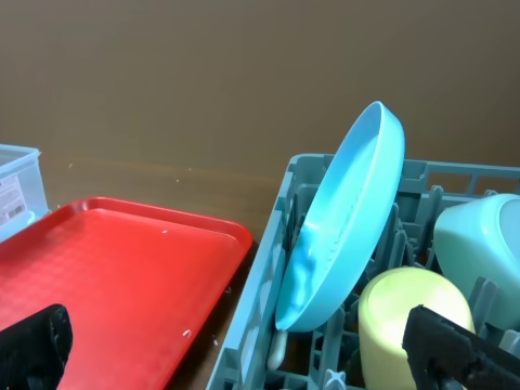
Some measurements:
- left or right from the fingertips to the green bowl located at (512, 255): right
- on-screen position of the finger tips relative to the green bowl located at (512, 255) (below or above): below
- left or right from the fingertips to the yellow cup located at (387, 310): right
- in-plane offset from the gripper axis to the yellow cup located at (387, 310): right: 8 centimetres, then down: 7 centimetres
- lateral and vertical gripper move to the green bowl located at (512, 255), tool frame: right: 21 centimetres, then down: 8 centimetres
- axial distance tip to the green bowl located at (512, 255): 15 centimetres
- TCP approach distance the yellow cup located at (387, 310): 8 centimetres
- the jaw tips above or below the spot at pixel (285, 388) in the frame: above
